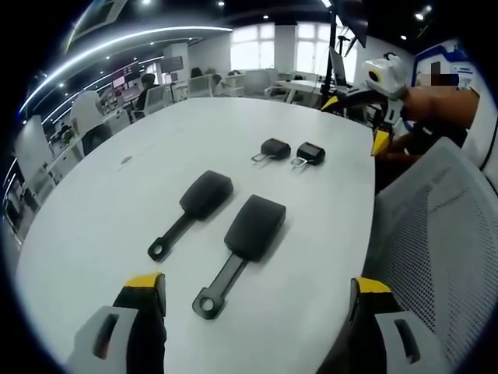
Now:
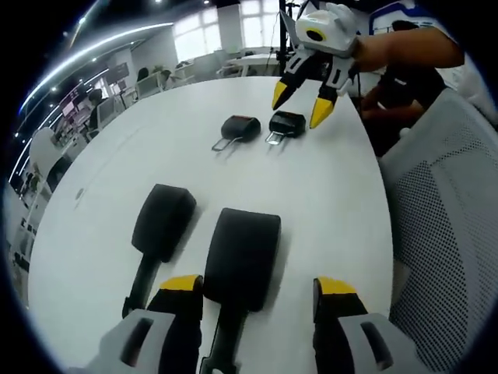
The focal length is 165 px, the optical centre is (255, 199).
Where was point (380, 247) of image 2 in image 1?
[356, 251]
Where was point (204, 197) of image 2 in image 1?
[239, 188]
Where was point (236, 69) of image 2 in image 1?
[283, 91]
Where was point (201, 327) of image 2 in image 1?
[212, 268]
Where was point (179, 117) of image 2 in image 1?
[228, 126]
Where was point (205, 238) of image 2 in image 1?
[233, 213]
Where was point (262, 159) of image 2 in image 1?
[285, 174]
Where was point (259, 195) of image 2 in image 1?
[277, 196]
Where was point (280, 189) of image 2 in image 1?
[292, 196]
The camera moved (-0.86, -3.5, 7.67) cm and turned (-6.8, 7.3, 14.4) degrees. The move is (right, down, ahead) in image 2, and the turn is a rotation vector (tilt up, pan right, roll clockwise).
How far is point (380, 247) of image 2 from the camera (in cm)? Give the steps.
Match in image 1: (356, 251)
Lens distortion: too large to triangulate
Depth ≈ 13.0 cm
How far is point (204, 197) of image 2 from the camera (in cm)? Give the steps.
Match in image 1: (239, 188)
Lens distortion: small
Without the rotation = (239, 188) rotated by (6.8, -7.3, -14.4) degrees = (212, 175)
Disparity in y = 175 - 197 = -22 px
Pixels from centre = 175 - 199 = -24 px
Depth = (focal length * move down - pixels from centre * move ahead) / disparity = (165 * (-3.5) - (-24) * 7.67) / (-22) = (-577.5 - (-184.08)) / (-22) = -393.42 / (-22) = 17.9 cm
